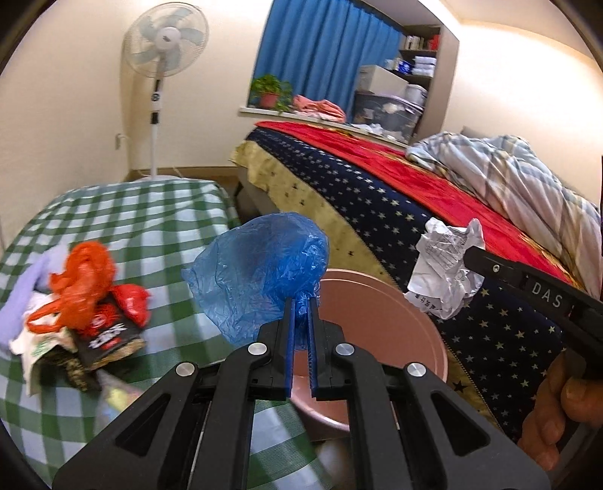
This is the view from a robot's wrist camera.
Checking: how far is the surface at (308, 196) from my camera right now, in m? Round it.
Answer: 0.55
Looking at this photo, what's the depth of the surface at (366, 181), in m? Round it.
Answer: 0.41
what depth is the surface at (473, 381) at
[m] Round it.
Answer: 0.21
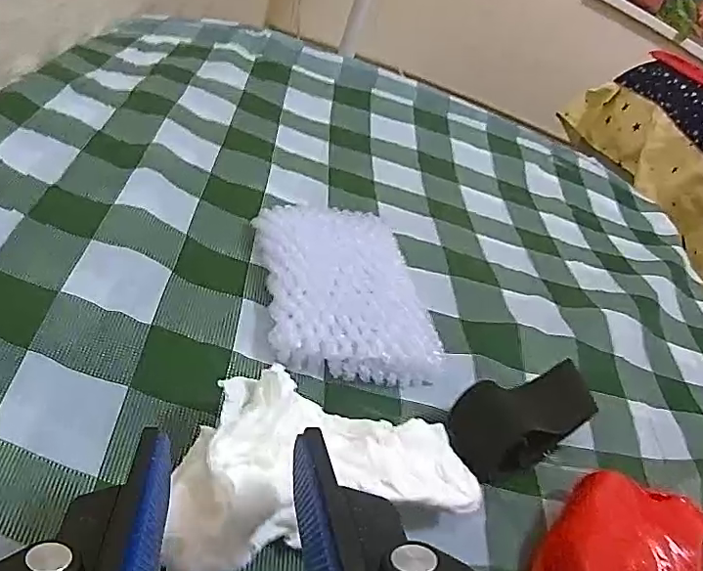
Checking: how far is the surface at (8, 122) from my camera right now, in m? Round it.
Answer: 0.23
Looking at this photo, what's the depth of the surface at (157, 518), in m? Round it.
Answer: 0.10
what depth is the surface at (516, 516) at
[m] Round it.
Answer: 0.19
